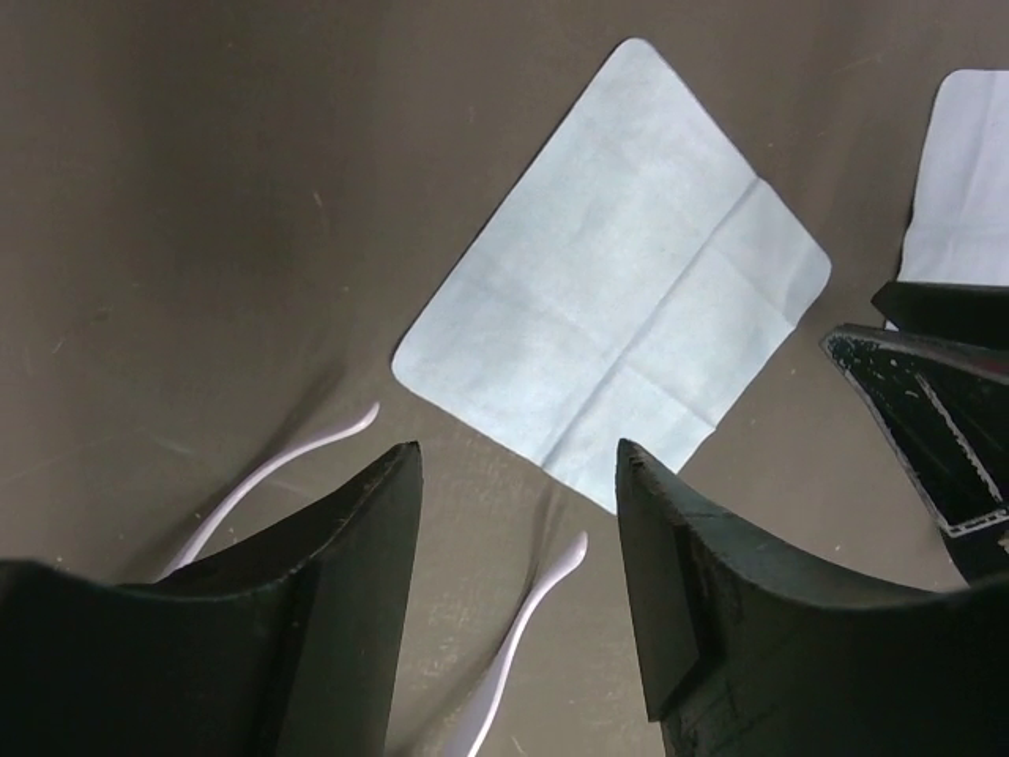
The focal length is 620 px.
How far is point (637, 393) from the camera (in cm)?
24.8
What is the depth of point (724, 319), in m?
0.249
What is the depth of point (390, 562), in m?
0.114
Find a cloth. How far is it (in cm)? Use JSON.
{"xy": [639, 275], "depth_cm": 22.9}
